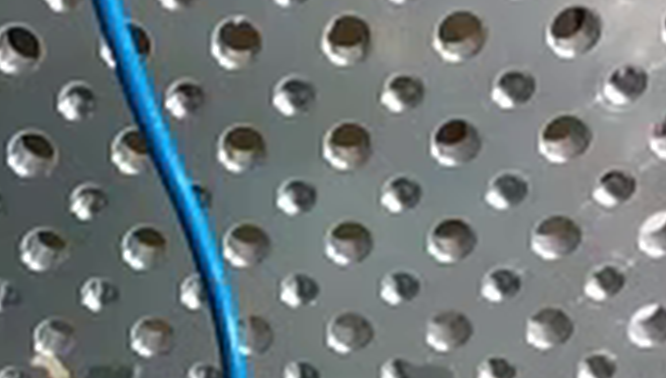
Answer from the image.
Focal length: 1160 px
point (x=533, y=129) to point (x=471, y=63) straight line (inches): 0.7
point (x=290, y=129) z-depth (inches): 8.6
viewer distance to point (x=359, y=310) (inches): 9.2
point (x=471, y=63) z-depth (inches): 8.5
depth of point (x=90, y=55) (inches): 8.3
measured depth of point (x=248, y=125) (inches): 8.5
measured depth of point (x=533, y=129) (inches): 8.7
